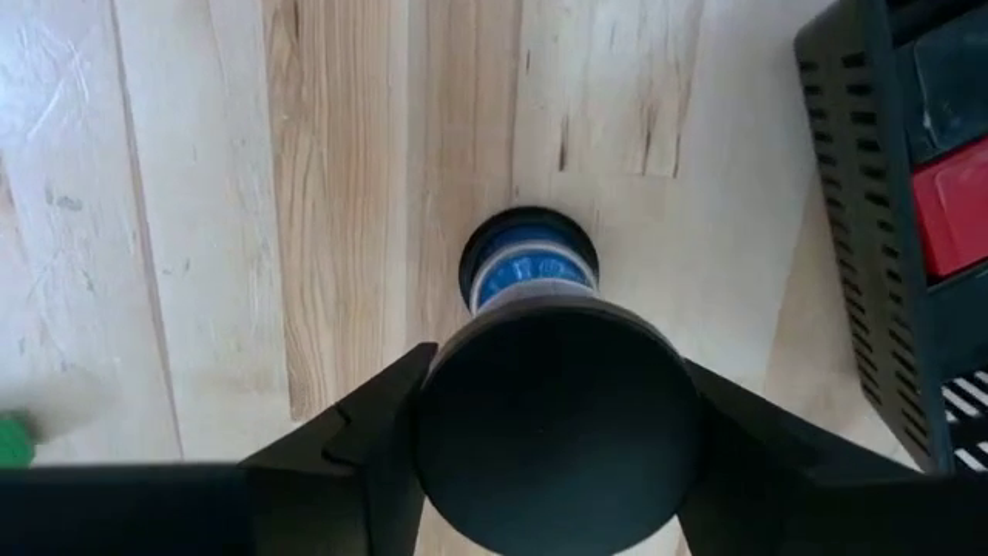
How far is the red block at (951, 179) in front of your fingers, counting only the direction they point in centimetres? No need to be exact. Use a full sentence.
Counting only the direction the gripper points, the red block at (951, 179) is ahead of the jaw tips by 5 cm.
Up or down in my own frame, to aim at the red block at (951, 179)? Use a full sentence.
For pointing at the red block at (951, 179), the required shift in the wrist image is up.
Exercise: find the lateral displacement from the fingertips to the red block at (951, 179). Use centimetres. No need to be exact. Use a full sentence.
The side offset from the fingertips to the red block at (951, 179) works out to 12 cm right.
